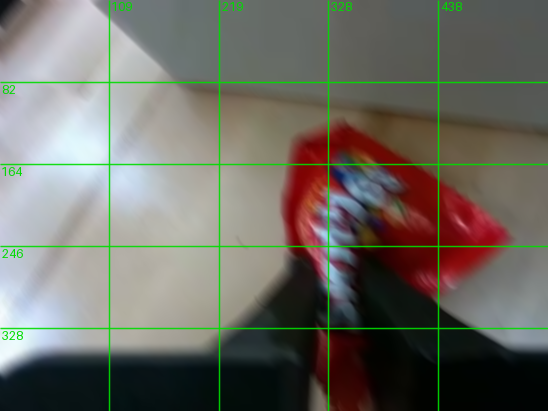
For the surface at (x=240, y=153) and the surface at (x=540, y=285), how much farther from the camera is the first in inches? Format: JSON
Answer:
{"result_in": 1.6}
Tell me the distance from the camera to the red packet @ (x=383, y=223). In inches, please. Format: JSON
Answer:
{"result_in": 3.7}
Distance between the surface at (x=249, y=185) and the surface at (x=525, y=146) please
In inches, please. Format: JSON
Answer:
{"result_in": 3.2}
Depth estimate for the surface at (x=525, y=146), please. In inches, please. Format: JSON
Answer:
{"result_in": 3.8}
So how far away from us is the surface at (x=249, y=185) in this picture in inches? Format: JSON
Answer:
{"result_in": 4.7}
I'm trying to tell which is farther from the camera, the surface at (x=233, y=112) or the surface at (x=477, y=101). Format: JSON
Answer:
{"result": "surface at (x=233, y=112)"}
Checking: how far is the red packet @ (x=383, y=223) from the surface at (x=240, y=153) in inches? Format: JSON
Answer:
{"result_in": 2.2}
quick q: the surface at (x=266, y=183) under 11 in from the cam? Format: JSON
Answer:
{"result": true}
